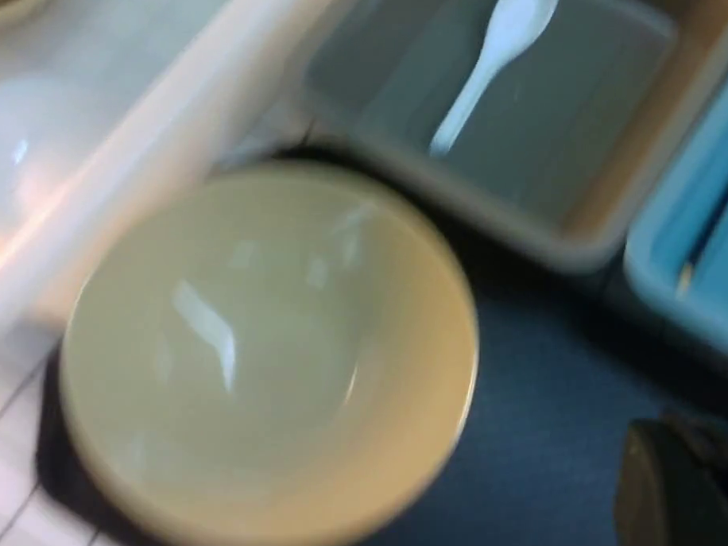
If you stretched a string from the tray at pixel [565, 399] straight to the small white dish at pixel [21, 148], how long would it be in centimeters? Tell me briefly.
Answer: Roughly 38.9 cm in a straight line.
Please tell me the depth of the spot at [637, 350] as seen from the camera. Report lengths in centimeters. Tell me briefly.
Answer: I'd estimate 46.1 cm.
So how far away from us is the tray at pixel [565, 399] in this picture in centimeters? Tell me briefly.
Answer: Roughly 45.1 cm from the viewpoint.
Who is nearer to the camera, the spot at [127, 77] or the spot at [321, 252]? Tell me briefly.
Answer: The spot at [321, 252] is in front.
